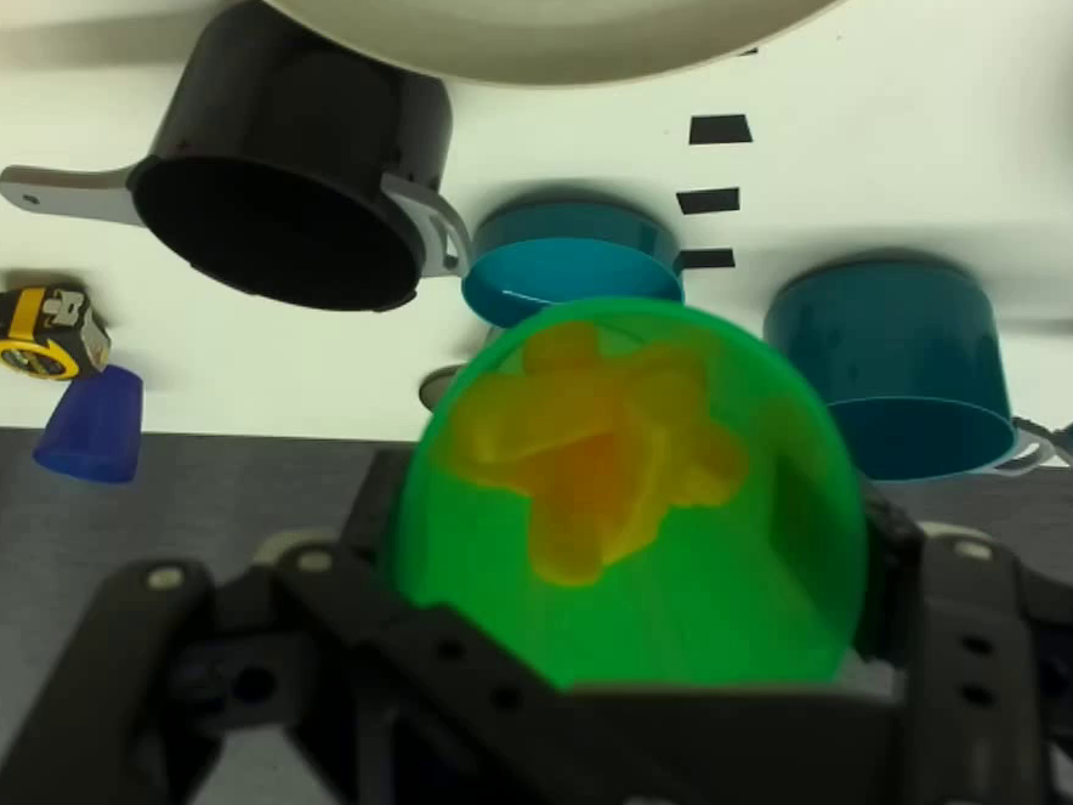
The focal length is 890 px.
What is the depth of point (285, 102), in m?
0.304
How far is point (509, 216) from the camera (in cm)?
42.7
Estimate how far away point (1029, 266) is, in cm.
42.8
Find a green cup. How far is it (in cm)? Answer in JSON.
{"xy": [685, 574], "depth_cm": 16.1}
